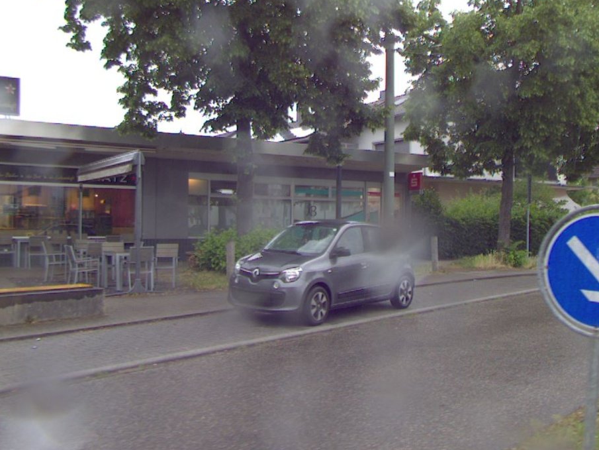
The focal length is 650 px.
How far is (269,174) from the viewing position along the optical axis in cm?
2329

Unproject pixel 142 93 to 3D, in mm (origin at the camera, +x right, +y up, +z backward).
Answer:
(-3993, 3220, -16443)

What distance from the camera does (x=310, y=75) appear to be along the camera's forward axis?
1709 cm

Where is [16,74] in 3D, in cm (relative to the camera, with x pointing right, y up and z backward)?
(-780, 398, -1774)

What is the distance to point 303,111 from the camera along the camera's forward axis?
15.6m

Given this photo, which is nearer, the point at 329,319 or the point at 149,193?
the point at 329,319

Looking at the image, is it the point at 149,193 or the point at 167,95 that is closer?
the point at 167,95

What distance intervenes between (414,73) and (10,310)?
16.5m

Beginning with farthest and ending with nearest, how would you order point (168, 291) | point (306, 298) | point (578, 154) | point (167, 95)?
point (578, 154) > point (167, 95) > point (168, 291) > point (306, 298)

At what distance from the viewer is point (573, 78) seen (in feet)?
65.6

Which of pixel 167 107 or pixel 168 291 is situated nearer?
pixel 168 291

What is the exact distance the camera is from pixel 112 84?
655 inches

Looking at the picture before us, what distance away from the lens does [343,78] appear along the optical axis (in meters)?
16.9

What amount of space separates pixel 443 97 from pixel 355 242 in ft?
44.0

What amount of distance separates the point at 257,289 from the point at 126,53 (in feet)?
30.8

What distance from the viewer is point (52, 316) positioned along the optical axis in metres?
9.41

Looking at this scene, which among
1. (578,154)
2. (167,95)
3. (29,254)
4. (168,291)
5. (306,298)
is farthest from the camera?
(578,154)

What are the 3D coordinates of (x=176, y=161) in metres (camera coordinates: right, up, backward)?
(-4.06, 2.01, -21.33)

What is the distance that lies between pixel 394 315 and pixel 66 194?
59.3ft

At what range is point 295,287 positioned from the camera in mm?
9704

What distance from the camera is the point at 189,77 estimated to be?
16.2m

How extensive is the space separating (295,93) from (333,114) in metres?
2.95

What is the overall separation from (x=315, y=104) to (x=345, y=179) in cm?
924
